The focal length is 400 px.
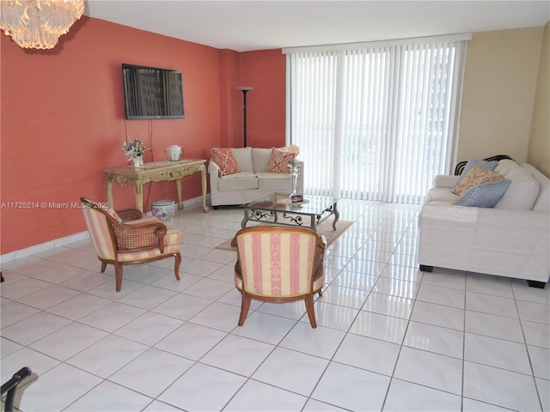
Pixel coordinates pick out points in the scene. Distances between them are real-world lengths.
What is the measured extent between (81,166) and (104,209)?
183 centimetres

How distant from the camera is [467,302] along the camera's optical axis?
10.5ft

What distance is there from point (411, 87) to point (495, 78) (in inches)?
46.0

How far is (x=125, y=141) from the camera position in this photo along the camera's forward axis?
529cm

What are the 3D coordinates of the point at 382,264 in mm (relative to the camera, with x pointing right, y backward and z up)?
(1086, -4012, -593)

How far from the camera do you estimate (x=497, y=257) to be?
11.4ft

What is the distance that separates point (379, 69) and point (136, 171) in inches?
164

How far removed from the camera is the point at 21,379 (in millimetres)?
1188

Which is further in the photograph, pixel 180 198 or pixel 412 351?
pixel 180 198

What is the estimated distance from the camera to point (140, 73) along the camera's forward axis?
536 centimetres

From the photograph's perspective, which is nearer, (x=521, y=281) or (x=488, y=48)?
(x=521, y=281)

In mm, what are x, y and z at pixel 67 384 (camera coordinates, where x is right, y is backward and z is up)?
(-1174, -2254, -1014)

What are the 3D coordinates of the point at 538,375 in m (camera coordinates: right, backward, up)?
(1.52, -2.30, -0.98)

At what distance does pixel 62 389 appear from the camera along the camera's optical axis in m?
2.22

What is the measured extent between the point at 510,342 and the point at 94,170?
15.2 ft

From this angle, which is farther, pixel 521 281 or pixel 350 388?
pixel 521 281

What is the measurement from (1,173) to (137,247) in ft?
5.76

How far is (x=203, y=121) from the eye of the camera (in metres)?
6.84

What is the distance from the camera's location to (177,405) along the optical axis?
2098mm

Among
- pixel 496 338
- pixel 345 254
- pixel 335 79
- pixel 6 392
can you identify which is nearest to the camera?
pixel 6 392

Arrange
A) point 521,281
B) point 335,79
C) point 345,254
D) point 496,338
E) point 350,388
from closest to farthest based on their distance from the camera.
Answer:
point 350,388 → point 496,338 → point 521,281 → point 345,254 → point 335,79

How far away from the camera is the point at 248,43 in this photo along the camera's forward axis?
6496mm

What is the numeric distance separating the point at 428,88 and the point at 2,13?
561cm
